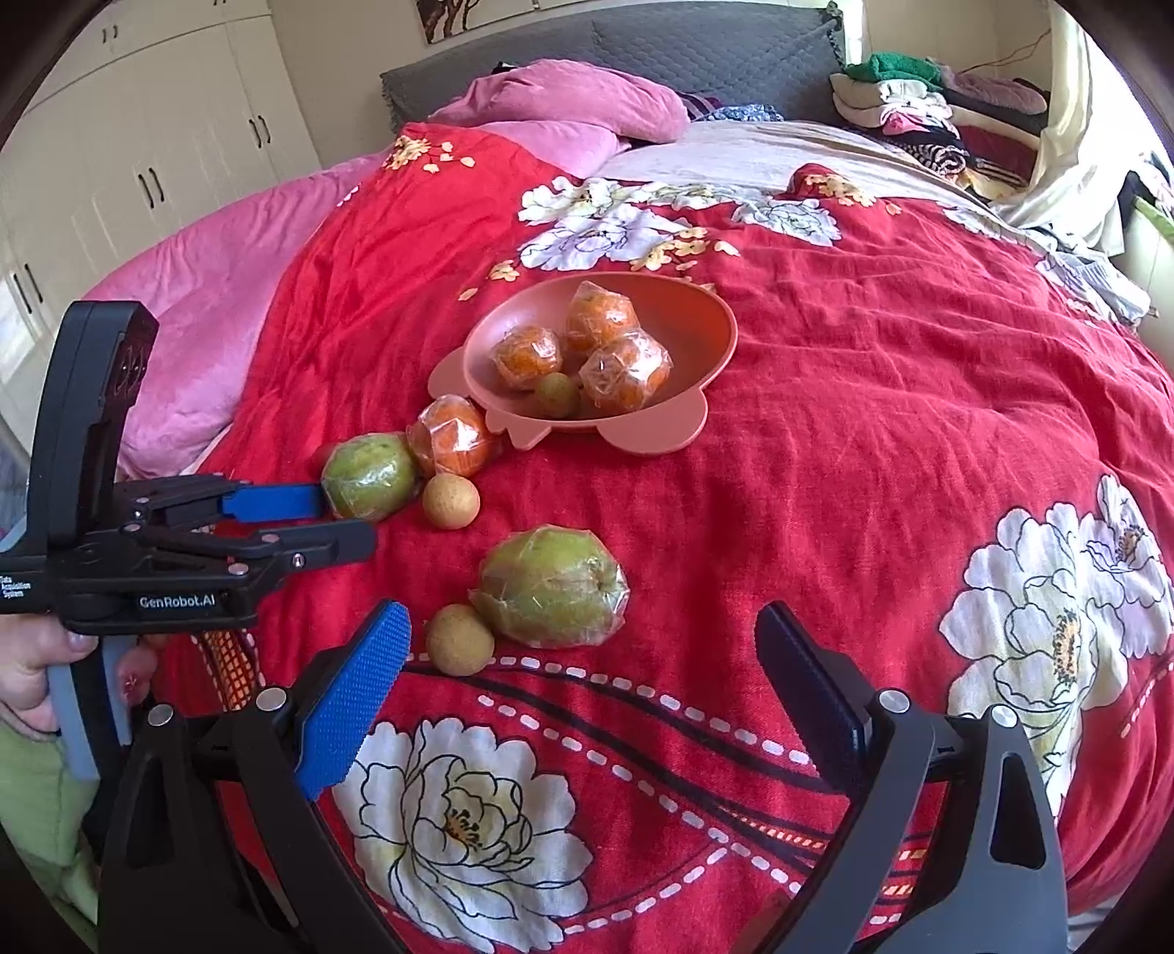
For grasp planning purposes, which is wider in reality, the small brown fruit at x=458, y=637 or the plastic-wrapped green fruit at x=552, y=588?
the plastic-wrapped green fruit
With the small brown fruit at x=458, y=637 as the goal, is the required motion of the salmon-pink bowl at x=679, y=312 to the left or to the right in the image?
left
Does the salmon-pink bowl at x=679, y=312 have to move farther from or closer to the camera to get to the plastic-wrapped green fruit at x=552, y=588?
closer
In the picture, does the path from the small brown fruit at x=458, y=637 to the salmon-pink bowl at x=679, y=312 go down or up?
up
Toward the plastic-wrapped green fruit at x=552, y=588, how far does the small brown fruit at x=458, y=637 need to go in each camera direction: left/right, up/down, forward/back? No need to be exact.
right by 3 centimeters, up by 2 centimeters, back by 1 centimeter
